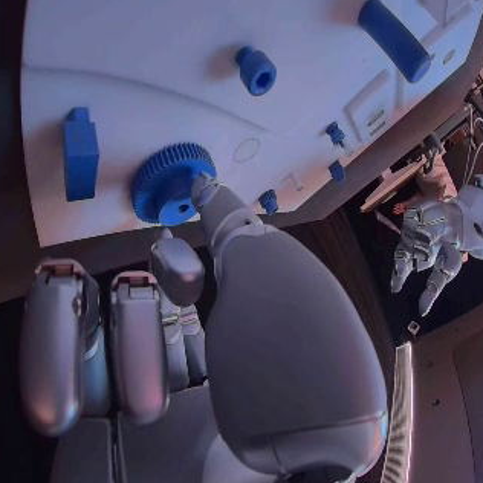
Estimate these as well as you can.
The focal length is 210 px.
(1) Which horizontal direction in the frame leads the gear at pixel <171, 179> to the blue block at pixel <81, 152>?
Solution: Left
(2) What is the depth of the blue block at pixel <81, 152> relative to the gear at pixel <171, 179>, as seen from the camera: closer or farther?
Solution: Closer
